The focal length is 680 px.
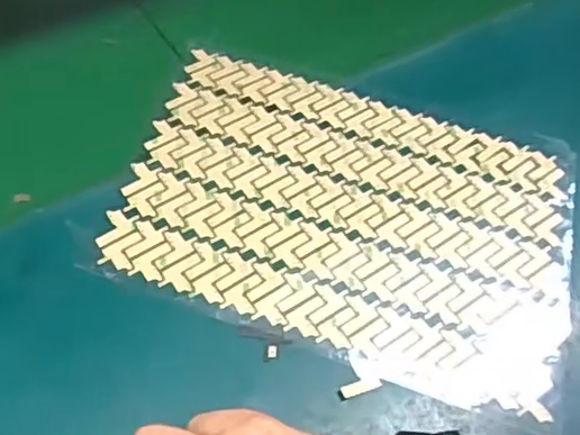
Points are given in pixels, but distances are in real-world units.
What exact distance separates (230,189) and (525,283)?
0.166 m

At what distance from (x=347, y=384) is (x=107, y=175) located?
0.170 meters

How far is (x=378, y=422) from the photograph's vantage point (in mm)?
328

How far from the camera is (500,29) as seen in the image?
0.481m

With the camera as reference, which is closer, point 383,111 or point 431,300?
point 431,300

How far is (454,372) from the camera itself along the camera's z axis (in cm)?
35.0

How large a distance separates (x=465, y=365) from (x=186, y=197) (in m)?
0.168

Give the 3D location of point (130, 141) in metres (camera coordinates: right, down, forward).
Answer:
(-0.093, -0.045, 0.385)

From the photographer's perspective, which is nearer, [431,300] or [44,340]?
[44,340]

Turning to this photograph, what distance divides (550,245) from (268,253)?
15.9 cm

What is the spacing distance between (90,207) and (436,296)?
190 mm

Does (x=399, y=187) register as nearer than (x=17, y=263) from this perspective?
No

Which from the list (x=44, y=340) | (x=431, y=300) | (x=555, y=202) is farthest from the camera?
(x=555, y=202)

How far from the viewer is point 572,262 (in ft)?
1.304

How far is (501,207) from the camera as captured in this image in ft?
1.336

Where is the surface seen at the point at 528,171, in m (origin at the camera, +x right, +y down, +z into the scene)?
(0.141, -0.028, 0.427)

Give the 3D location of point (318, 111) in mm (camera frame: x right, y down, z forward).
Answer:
(17, -65, 420)

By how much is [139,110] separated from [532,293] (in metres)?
0.242

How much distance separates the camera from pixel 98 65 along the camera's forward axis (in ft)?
1.383

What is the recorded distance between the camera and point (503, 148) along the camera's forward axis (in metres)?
0.432

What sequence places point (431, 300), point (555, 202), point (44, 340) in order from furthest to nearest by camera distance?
point (555, 202)
point (431, 300)
point (44, 340)

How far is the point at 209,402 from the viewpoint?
0.316m

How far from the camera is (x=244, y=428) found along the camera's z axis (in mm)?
275
